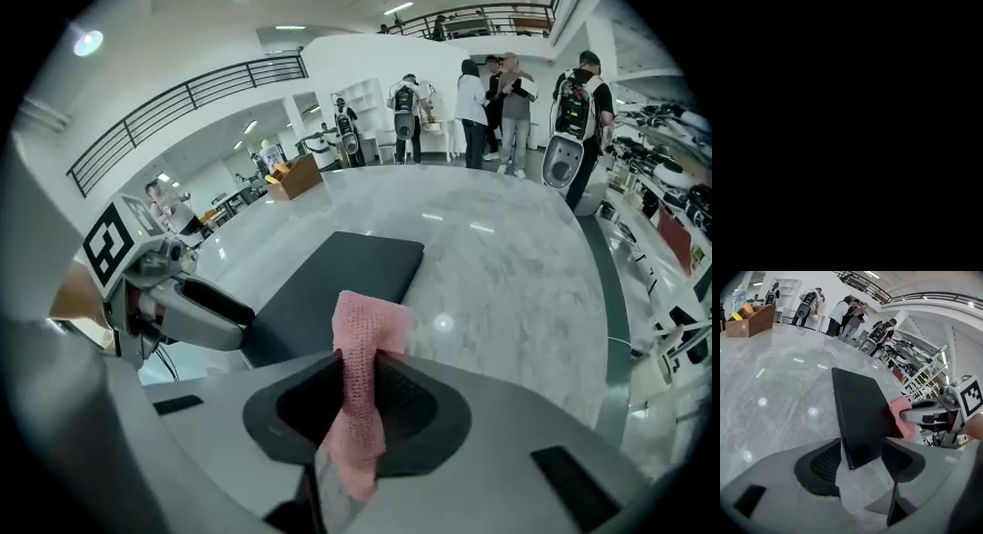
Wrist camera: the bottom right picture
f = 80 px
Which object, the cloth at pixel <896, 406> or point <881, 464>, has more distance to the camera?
the cloth at pixel <896, 406>
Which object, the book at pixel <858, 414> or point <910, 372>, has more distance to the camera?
point <910, 372>
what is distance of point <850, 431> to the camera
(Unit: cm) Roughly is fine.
12 centimetres
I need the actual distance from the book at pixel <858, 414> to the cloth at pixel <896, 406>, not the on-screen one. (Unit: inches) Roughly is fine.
4 inches
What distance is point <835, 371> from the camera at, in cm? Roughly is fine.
19 centimetres
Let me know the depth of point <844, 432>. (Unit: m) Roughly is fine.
0.12 metres
